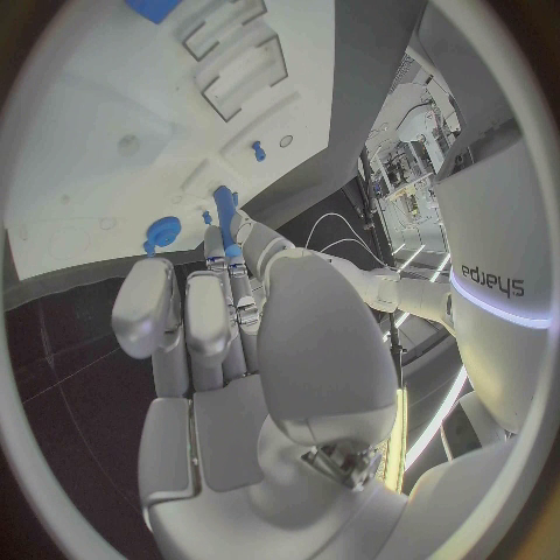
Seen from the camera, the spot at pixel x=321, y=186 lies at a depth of 49.5cm.
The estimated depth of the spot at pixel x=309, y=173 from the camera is 35.9cm.
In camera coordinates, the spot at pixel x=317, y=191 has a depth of 53.4cm.
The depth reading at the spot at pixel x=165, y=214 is 20.3cm.
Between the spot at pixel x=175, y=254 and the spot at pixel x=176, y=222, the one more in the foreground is the spot at pixel x=176, y=222.
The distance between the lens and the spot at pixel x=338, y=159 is 35.5cm.
